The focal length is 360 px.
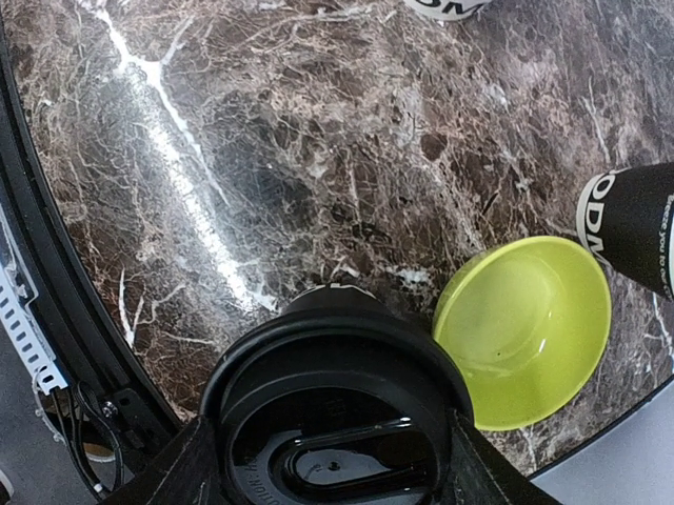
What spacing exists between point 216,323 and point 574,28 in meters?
0.317

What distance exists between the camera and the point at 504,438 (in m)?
0.237

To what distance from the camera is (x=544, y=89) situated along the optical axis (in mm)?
186

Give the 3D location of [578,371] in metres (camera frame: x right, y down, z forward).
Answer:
(0.151, 0.071, 0.172)

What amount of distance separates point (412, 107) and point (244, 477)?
0.638ft

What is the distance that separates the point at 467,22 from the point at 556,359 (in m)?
0.215

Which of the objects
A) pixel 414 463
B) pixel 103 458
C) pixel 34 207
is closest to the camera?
pixel 414 463

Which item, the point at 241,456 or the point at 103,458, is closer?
the point at 241,456

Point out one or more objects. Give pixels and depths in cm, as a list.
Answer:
- bowl (527, 326): 20.2 cm

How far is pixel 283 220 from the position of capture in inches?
8.12

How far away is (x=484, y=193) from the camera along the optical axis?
0.657ft

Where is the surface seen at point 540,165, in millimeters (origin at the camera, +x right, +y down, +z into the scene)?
(134, -55, 196)

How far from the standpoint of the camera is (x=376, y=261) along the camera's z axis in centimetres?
21.0

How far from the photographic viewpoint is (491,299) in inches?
7.88

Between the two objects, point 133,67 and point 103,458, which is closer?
point 133,67

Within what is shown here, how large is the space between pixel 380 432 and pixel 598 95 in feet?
0.832

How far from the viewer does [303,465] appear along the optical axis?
90mm

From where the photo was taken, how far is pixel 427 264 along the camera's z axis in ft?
0.687
